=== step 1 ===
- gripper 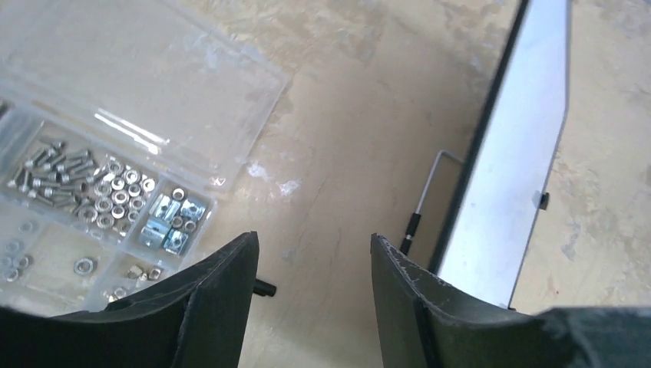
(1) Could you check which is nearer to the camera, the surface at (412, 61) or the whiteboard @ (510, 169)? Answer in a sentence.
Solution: That's the whiteboard @ (510, 169).
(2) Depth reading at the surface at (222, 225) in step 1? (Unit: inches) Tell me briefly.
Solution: 12.3 inches from the camera.
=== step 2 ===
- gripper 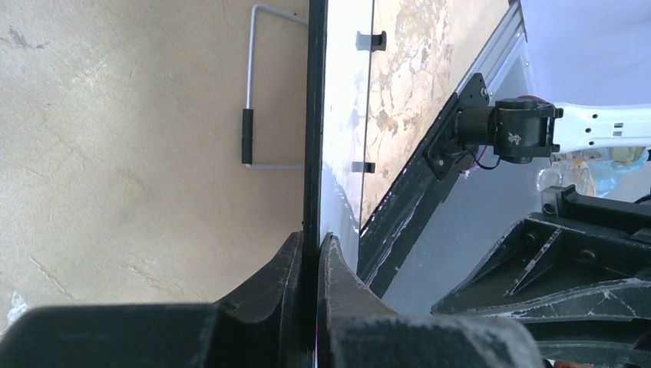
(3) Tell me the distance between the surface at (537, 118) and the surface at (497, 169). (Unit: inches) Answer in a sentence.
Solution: They're about 11.2 inches apart.
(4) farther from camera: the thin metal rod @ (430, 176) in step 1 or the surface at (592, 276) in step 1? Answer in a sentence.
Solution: It's the surface at (592, 276) in step 1.
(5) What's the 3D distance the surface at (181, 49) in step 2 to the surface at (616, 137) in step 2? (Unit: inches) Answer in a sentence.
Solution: They're about 19.9 inches apart.
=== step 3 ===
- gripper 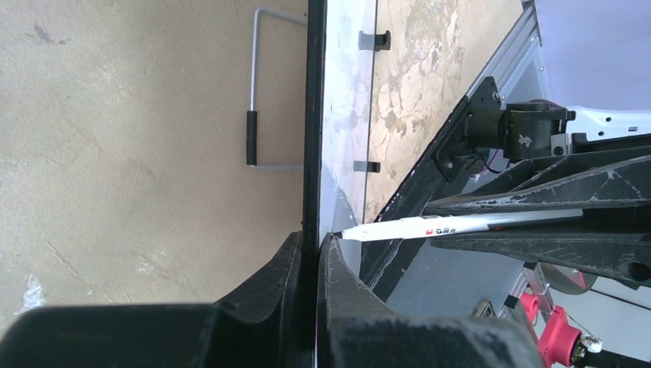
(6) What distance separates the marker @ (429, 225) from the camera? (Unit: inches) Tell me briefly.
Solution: Estimated at 6.1 inches.
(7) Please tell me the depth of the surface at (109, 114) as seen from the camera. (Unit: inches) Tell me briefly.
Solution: 10.0 inches from the camera.
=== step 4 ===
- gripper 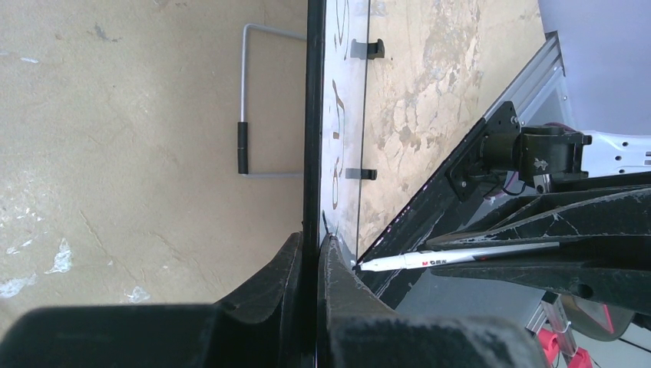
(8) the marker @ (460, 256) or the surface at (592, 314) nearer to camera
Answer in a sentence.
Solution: I'd say the marker @ (460, 256).
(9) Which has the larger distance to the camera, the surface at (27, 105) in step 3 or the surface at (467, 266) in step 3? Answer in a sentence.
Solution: That would be the surface at (467, 266) in step 3.
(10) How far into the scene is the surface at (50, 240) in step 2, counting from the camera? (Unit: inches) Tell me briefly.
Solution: Depth: 9.4 inches.
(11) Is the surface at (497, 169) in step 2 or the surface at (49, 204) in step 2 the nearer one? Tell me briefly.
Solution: The surface at (49, 204) in step 2, I think.
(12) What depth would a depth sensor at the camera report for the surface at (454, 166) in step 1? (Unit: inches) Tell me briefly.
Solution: Roughly 16.1 inches.
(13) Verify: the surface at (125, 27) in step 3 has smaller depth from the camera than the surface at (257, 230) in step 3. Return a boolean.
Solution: True
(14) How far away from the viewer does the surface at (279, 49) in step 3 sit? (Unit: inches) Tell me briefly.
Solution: About 13.1 inches.
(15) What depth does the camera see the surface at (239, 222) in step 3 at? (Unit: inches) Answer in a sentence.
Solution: The camera is 13.3 inches from the surface at (239, 222) in step 3.
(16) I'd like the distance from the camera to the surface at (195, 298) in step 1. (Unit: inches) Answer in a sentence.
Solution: The camera is 3.1 inches from the surface at (195, 298) in step 1.
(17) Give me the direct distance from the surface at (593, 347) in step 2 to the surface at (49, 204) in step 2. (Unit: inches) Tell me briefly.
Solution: approx 13.2 inches
